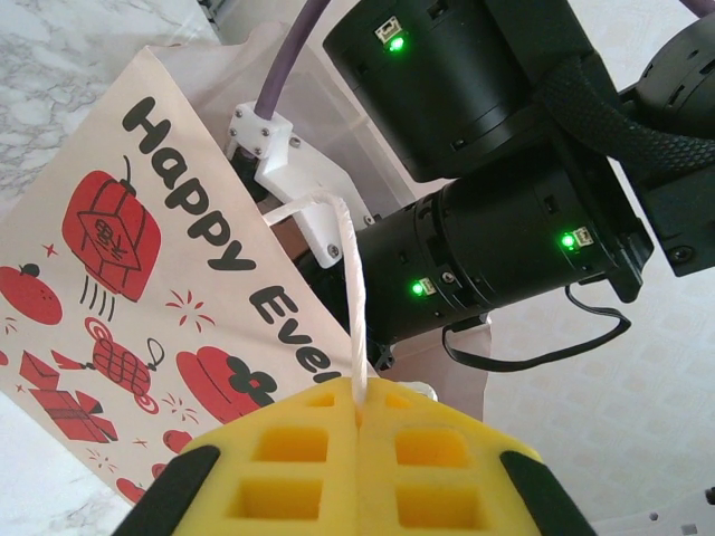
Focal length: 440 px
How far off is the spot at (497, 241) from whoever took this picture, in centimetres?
About 15.6 cm.

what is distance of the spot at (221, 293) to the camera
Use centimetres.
Around 16.7 cm.

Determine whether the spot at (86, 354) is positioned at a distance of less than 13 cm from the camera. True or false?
False.

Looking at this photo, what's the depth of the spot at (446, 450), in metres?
Approximately 0.071 m.

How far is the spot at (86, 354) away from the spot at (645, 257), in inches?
Close to 10.3 in.

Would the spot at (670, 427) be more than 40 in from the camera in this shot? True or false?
False.

